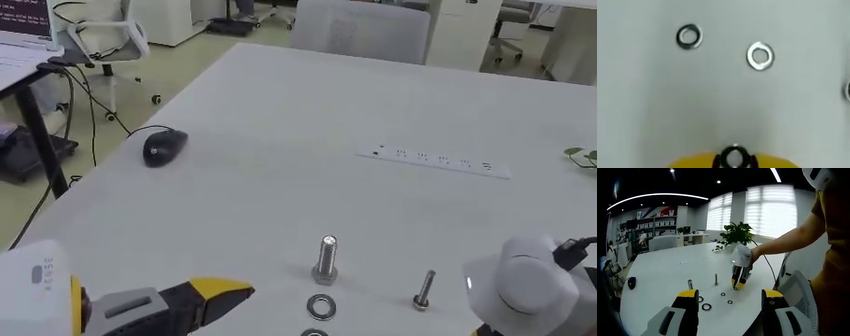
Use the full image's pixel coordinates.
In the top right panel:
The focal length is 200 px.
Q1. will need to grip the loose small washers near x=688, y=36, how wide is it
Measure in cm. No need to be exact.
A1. 2 cm

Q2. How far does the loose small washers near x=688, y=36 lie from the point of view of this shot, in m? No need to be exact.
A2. 0.14 m

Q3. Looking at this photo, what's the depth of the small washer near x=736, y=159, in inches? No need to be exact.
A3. 5 in

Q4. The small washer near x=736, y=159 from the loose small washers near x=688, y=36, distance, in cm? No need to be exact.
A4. 9 cm

